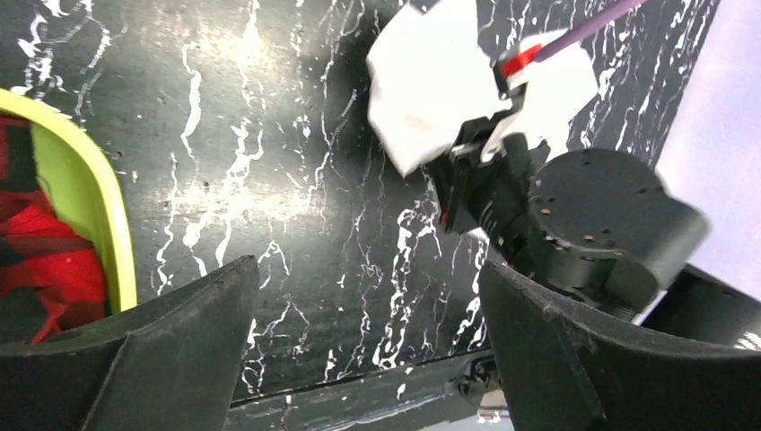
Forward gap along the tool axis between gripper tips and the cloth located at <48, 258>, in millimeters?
about 60 millimetres
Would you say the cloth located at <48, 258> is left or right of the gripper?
left
